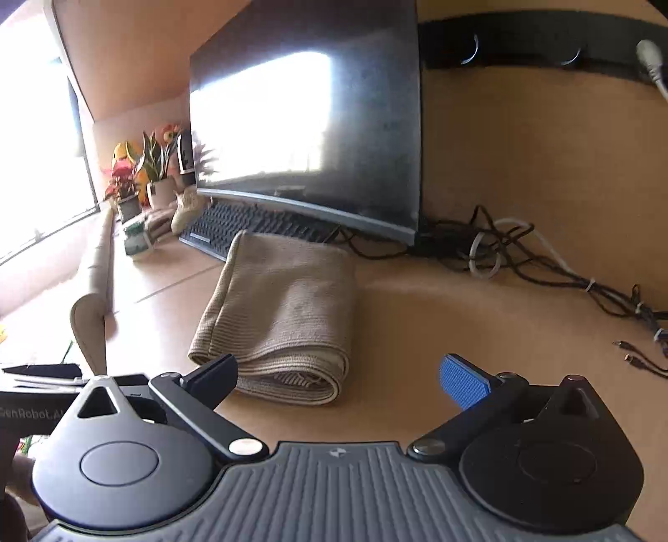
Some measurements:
### From where this photo was taken, how far away is pixel [134, 286]?
(A) 74.4 centimeters
(B) 34.2 centimeters
(C) 50.4 centimeters
(D) 23.2 centimeters
(C)

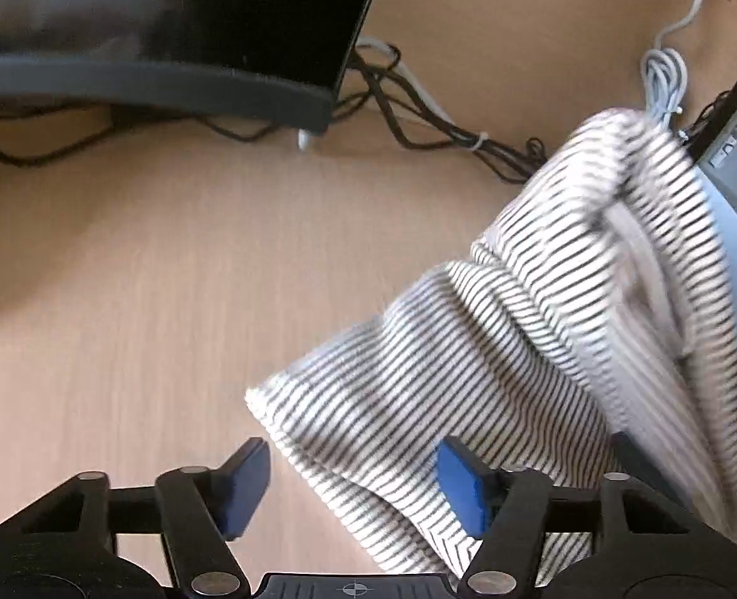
### From where this photo was taken, how far away is pixel [447, 29]?
(A) 32.2 centimeters
(B) 18.9 centimeters
(A)

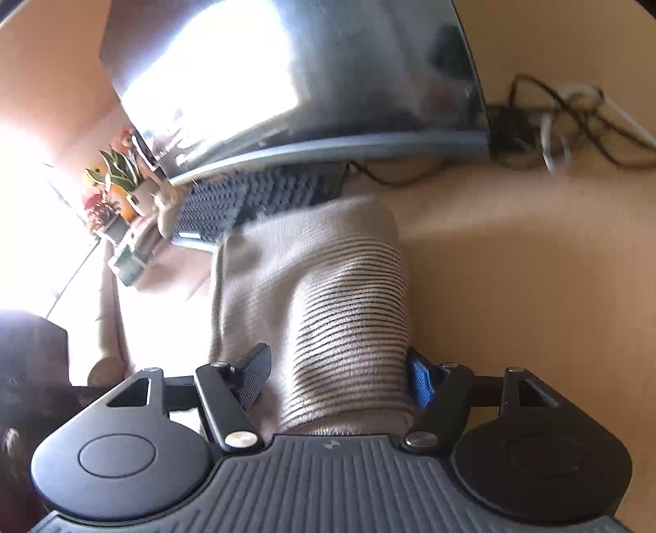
### From where this photo was taken, how far away is pixel [297, 142]?
(A) 17.1 centimeters
(B) 25.6 centimeters
(B)

